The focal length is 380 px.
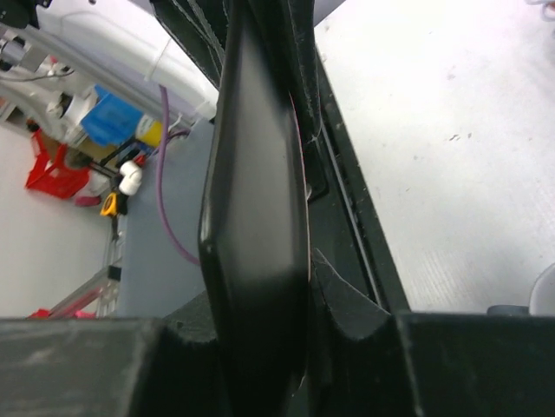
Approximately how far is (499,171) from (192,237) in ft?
1.567

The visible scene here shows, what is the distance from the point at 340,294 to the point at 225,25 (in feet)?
0.295

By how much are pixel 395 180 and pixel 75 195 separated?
273.6 cm

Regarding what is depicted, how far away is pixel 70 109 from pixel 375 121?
1.256 m

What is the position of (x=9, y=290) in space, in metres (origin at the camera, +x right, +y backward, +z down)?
(-1.524, -2.177, 0.468)

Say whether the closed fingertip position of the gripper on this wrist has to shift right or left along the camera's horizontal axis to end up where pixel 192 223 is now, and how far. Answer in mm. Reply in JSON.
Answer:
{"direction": "left", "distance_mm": 151}

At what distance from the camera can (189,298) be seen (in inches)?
23.33

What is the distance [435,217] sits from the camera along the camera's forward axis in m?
0.371

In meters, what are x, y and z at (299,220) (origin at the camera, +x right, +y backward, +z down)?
(0.007, -0.112, 0.003)

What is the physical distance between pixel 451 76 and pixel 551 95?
11.3 centimetres

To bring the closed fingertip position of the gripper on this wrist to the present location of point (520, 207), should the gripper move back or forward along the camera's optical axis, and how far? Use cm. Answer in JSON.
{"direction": "forward", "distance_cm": 17.3}

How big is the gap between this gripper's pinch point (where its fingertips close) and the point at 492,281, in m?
0.251

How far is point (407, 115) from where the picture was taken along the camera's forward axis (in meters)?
0.446

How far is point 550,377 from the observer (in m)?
0.029

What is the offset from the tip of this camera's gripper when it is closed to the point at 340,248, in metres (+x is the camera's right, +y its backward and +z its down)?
(0.071, -0.283, 0.027)

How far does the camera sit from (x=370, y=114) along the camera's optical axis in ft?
1.598

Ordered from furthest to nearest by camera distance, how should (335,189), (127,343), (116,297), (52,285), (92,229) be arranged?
(92,229), (52,285), (116,297), (335,189), (127,343)

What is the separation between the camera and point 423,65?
18.08 inches

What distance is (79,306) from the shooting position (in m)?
0.842

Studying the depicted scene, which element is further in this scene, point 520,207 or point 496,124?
point 496,124

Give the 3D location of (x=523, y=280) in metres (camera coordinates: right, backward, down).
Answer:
(0.202, -0.299, 0.059)

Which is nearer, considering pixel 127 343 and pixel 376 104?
pixel 127 343

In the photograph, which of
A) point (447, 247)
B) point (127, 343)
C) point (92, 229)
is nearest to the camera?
point (127, 343)

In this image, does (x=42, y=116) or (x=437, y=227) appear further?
(x=42, y=116)

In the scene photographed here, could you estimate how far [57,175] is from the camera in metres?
2.529

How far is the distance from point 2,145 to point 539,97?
3285mm

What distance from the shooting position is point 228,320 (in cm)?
6.3
